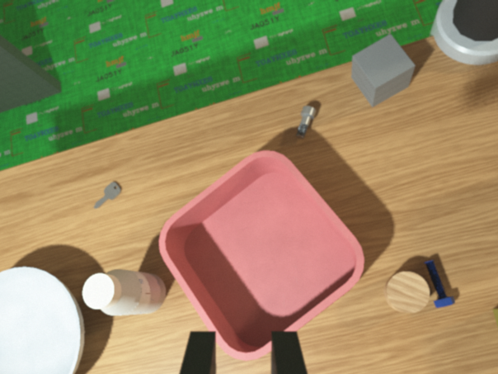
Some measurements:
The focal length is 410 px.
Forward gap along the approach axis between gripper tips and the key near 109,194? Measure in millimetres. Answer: 333 mm
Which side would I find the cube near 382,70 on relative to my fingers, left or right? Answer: right
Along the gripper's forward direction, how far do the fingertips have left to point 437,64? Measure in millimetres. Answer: 310 mm
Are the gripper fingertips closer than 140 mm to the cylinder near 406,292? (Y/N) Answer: N
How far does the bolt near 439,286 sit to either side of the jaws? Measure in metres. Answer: right 0.181 m
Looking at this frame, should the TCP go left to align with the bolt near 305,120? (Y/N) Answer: N
